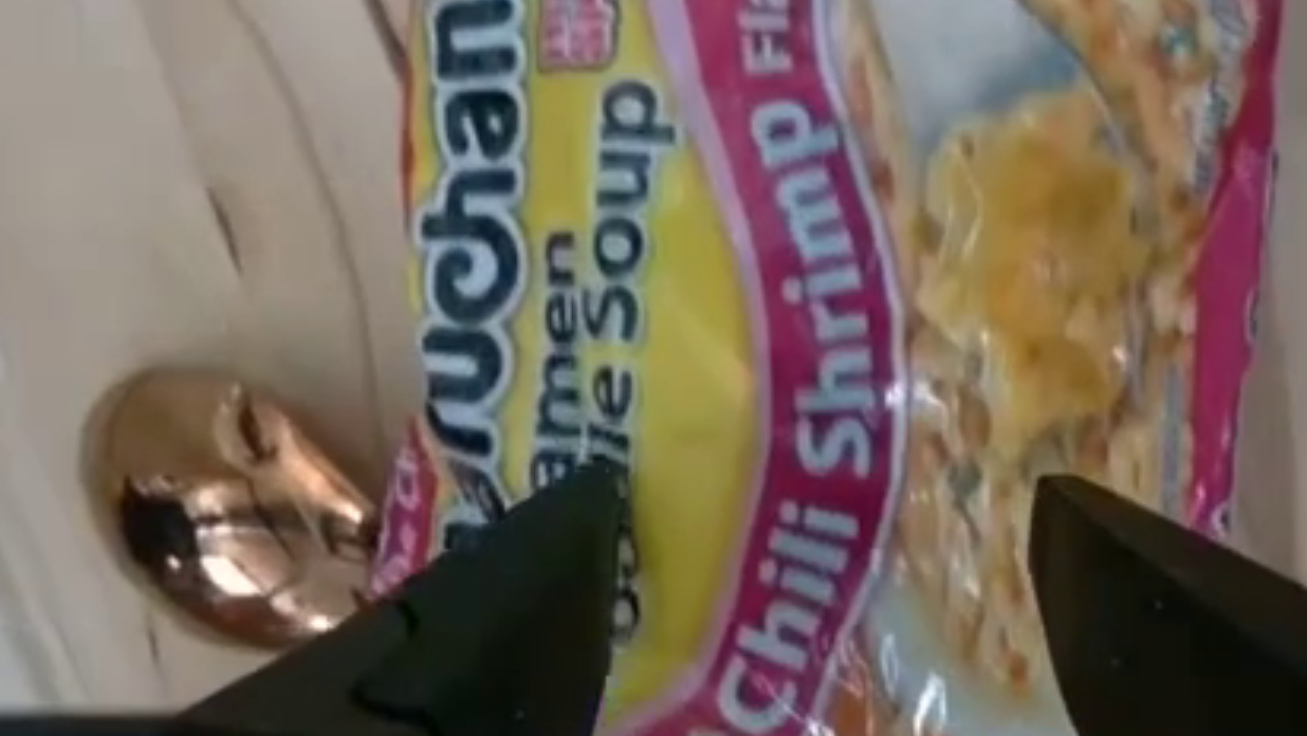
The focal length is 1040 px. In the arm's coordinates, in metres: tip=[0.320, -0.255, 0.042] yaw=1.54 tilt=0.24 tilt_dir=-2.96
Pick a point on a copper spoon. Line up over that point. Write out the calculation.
Copper spoon: pixel (242, 525)
Spot straight below the gripper: (831, 489)
Error right in the picture ~ -0.091 m
Error up in the picture ~ -0.019 m
Picture right, in the arm's axes = (cos(yaw), sin(yaw)) = (cos(1.54), sin(1.54)) = (0.031, 1.000)
Picture up, in the arm's axes = (-sin(yaw), cos(yaw)) = (-1.000, 0.031)
Move = error right * picture right + error up * picture up = -0.091 * (0.031, 1.000) + (-0.019) * (-1.000, 0.031) = (0.016, -0.092) m
New position = tip + move = (0.320, -0.255) + (0.016, -0.092) = (0.336, -0.347) m
Length of the move = sqrt(0.016**2 + (-0.092)**2) = 0.093 m
Lined up already (within 0.02 m)? 0.093 >= 0.02, so no
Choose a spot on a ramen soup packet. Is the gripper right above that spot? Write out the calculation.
Ramen soup packet: pixel (842, 172)
Spot straight below the gripper: (831, 489)
Error right in the picture ~ 0.001 m
Error up in the picture ~ 0.036 m
Picture right, in the arm's axes = (cos(yaw), sin(yaw)) = (cos(1.54), sin(1.54)) = (0.031, 1.000)
Picture up, in the arm's axes = (-sin(yaw), cos(yaw)) = (-1.000, 0.031)
Move = error right * picture right + error up * picture up = 0.001 * (0.031, 1.000) + 0.036 * (-1.000, 0.031) = (-0.036, 0.002) m
New position = tip + move = (0.320, -0.255) + (-0.036, 0.002) = (0.284, -0.253) m
Length of the move = sqrt((-0.036)**2 + 0.002**2) = 0.036 m
Lined up (within 0.02 m)? 0.036 >= 0.02, so no
